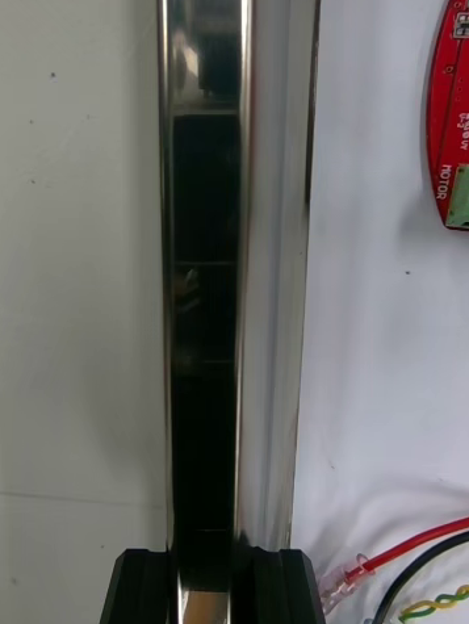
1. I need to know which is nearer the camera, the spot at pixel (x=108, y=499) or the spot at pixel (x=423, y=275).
spot at pixel (x=423, y=275)
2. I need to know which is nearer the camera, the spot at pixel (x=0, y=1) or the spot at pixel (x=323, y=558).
spot at pixel (x=0, y=1)
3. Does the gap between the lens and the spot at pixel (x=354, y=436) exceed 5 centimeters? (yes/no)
yes
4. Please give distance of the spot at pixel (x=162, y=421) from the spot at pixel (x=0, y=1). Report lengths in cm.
8.6
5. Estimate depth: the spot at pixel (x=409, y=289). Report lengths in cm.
9.9
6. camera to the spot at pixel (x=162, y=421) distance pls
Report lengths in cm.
11.2
